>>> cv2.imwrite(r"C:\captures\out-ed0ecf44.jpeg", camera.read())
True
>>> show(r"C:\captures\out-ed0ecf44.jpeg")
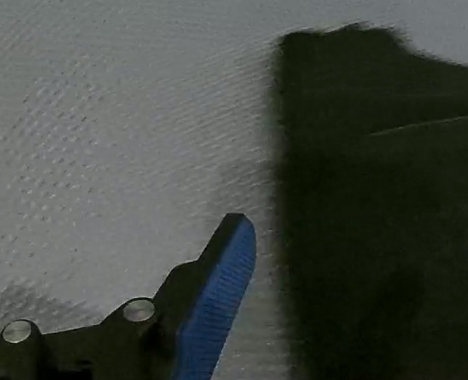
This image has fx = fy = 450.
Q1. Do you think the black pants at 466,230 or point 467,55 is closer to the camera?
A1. The black pants at 466,230.

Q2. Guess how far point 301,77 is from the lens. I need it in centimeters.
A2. 21.0 centimetres.

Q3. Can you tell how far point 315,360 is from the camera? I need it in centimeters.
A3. 18.4 centimetres.

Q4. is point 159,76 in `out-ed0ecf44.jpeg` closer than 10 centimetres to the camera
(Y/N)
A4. N.

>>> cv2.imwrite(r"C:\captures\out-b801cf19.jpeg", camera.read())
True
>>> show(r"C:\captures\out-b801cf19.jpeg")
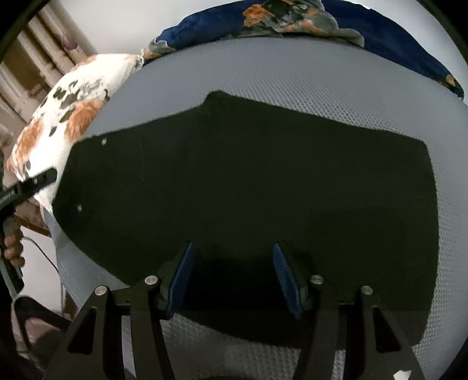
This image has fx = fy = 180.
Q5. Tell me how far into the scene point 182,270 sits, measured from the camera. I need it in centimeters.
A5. 8.5 centimetres.

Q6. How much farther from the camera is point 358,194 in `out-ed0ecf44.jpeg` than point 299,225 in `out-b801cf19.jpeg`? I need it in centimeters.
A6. 6.7 centimetres.

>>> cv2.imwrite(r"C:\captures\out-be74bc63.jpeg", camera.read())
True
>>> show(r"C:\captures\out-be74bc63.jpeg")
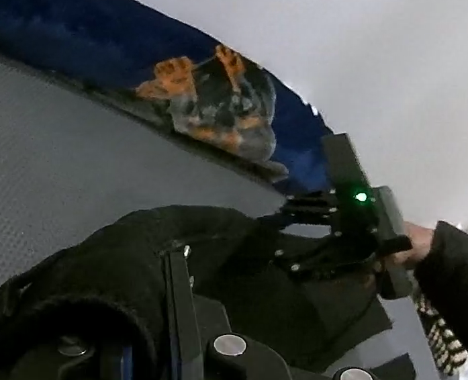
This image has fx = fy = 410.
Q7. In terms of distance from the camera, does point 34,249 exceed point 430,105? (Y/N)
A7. N.

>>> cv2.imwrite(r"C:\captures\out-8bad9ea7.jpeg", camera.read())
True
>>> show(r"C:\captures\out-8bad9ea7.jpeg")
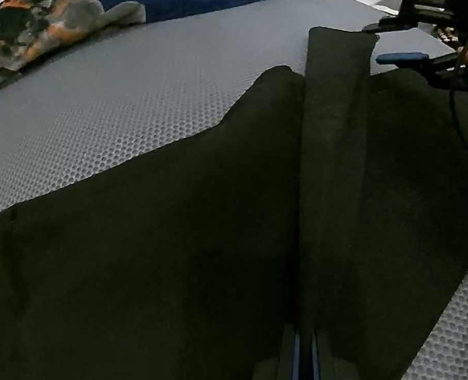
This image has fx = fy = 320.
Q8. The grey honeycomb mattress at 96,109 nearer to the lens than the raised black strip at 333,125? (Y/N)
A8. N.

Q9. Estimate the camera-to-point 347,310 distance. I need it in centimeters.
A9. 14.1 centimetres.

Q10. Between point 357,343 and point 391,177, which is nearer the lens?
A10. Point 357,343.

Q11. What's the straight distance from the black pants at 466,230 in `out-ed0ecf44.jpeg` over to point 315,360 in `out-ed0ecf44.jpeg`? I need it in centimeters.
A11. 9.2 centimetres.

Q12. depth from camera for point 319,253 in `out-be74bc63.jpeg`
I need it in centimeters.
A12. 40.4 centimetres.

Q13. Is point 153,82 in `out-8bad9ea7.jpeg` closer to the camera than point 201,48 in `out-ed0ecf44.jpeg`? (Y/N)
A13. N.

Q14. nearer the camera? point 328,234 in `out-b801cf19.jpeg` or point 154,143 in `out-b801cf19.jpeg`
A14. Point 328,234 in `out-b801cf19.jpeg`.

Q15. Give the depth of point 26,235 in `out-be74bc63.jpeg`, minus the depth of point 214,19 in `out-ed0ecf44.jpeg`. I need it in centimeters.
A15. 5.6 centimetres.

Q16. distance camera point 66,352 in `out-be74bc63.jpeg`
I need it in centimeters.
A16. 7.2 centimetres.

